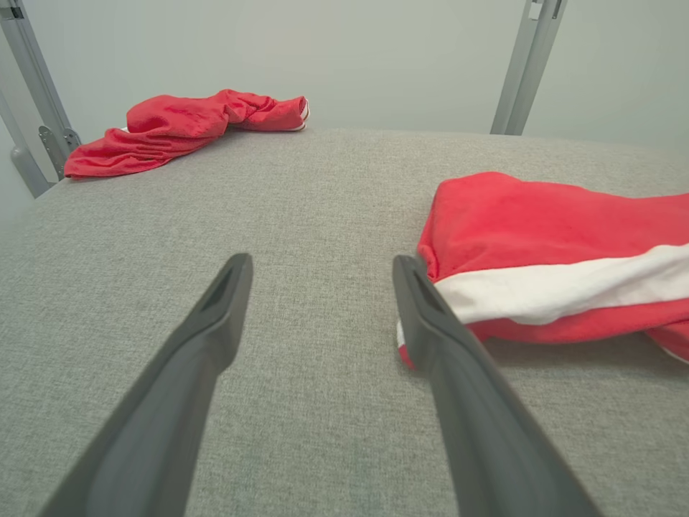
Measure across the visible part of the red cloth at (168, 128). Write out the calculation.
Physical span ~ 26.2 cm
Edge pixels: (71, 155), (275, 100)
Span in the image = sqrt((275 - 71)**2 + (155 - 100)**2) = 211 px
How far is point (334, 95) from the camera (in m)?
0.72
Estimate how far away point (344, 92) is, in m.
0.71
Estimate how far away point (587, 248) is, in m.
0.18
